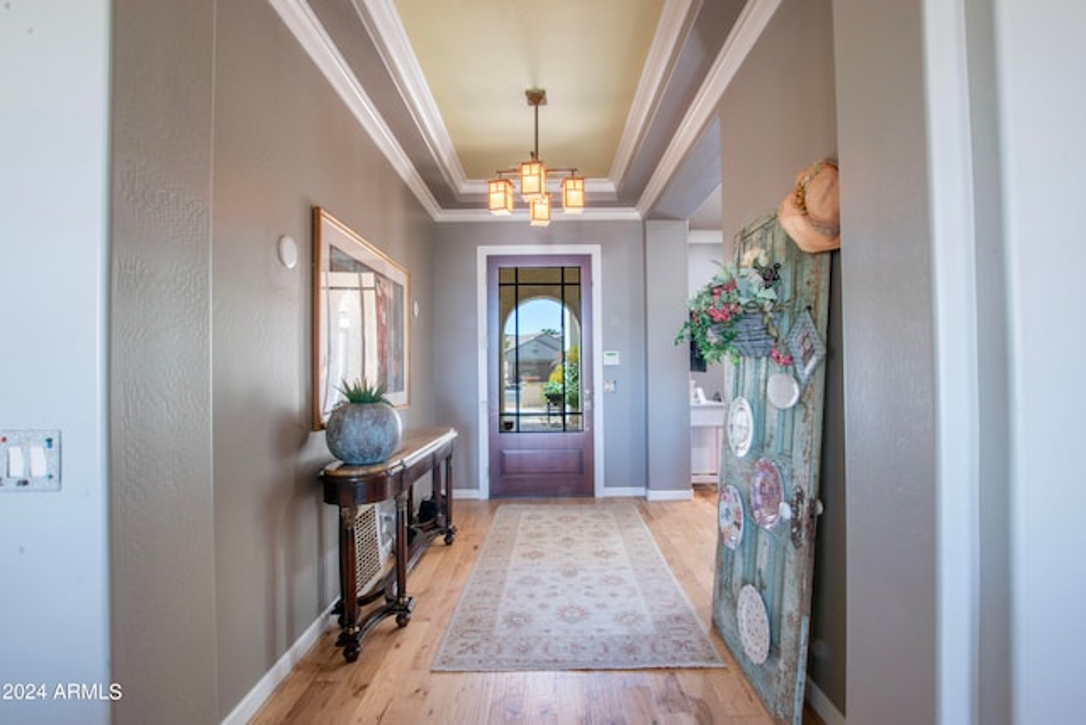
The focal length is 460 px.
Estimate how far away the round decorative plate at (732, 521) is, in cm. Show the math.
Endpoints: (731, 485), (731, 549)
Real size ≈ 27.7 cm
Size in pixels = 549 − 485 = 64 px
Depth = focal length × real size / size in pixels = 460 × 27.7 / 64 = 199.1 cm
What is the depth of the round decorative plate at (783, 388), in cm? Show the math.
Endpoints: (783, 372), (783, 409)
Real size ≈ 13.3 cm
Size in pixels = 409 − 372 = 37 px
Depth = focal length × real size / size in pixels = 460 × 13.3 / 37 = 165.4 cm
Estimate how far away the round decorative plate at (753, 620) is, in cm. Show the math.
Endpoints: (748, 584), (757, 665)
Real size ≈ 31.4 cm
Size in pixels = √((757 − 748)² + (665 − 584)²) = 81 px
Depth = focal length × real size / size in pixels = 460 × 31.4 / 81 = 178.3 cm
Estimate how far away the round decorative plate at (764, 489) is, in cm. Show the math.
Endpoints: (766, 457), (766, 529)
Real size ≈ 26.6 cm
Size in pixels = 529 − 457 = 72 px
Depth = focal length × real size / size in pixels = 460 × 26.6 / 72 = 169.9 cm
